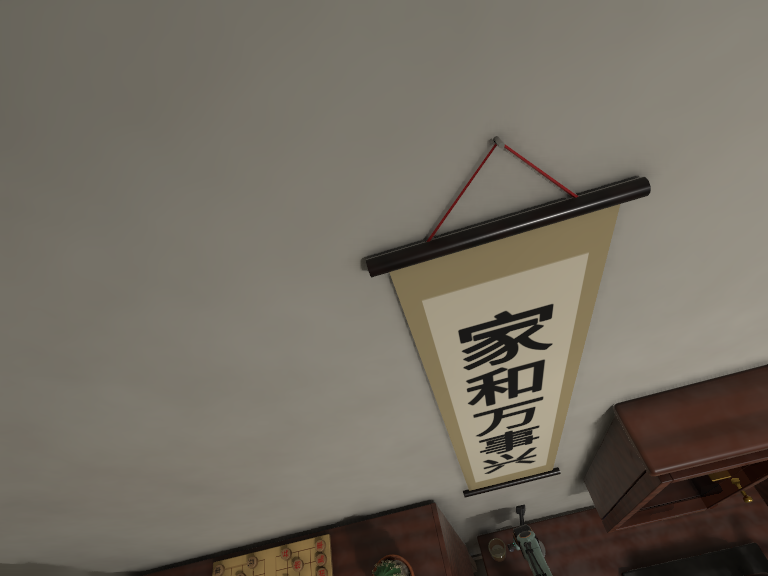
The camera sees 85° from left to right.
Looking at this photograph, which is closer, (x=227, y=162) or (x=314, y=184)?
(x=227, y=162)

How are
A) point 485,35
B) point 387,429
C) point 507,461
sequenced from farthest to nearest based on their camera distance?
point 507,461 > point 387,429 > point 485,35

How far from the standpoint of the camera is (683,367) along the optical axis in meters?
0.659

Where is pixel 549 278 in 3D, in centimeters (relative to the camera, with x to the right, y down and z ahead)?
(16.1, -0.9, 41.2)

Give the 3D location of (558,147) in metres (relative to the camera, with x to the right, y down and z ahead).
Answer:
(0.126, -0.101, 0.304)

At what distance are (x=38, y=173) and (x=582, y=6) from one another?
0.331 m

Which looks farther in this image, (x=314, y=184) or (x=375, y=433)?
(x=375, y=433)

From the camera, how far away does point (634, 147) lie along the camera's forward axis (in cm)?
31.5

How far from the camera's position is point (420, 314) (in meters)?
0.421

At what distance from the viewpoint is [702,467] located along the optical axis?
66.2cm

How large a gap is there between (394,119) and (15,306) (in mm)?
327

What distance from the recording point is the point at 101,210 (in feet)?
0.920

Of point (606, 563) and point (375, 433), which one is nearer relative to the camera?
point (375, 433)

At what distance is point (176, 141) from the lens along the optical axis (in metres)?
0.254

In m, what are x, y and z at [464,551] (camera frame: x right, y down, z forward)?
(0.281, 0.921, 1.474)

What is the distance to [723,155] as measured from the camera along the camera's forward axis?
13.25 inches

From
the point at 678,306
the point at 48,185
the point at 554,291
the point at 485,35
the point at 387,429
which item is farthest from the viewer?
the point at 387,429

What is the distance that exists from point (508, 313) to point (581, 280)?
7.8cm

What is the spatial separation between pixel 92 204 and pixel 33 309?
0.427 ft

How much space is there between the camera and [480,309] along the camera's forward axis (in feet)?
1.417

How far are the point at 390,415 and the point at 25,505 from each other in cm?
56.8

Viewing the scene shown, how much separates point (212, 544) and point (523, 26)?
1.179m

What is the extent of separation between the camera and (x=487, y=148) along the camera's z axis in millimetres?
294
